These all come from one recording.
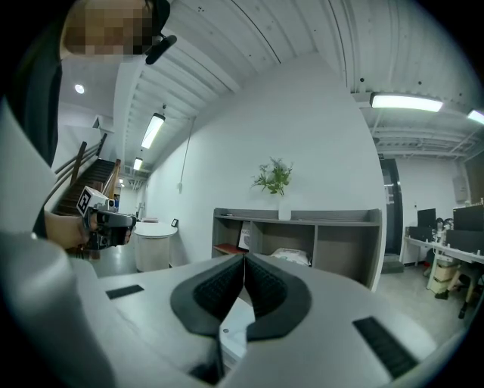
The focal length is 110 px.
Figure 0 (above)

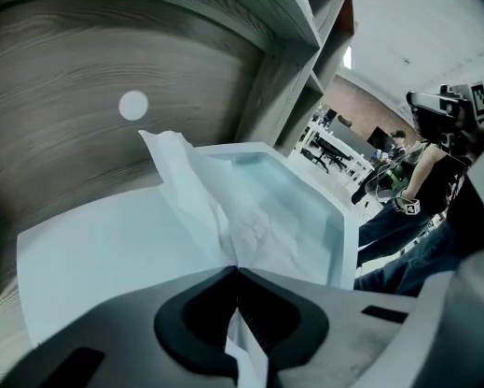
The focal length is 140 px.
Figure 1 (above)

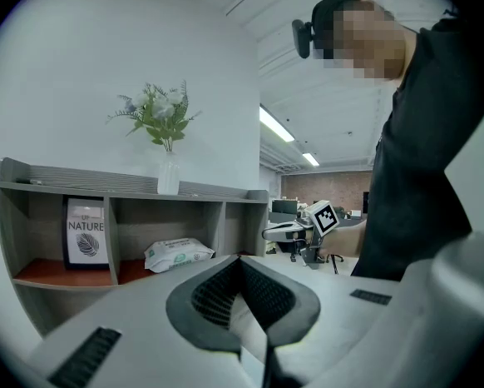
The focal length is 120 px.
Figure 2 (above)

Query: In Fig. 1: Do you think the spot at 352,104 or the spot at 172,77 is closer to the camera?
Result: the spot at 172,77
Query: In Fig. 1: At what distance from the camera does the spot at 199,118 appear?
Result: 30 cm
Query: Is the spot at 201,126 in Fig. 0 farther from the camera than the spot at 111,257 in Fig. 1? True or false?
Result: true
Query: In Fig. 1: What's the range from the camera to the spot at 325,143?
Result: 245 cm
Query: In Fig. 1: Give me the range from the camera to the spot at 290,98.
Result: 31 cm
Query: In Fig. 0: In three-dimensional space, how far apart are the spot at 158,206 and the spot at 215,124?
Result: 208 cm
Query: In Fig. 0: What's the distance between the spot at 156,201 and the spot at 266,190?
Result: 267 cm
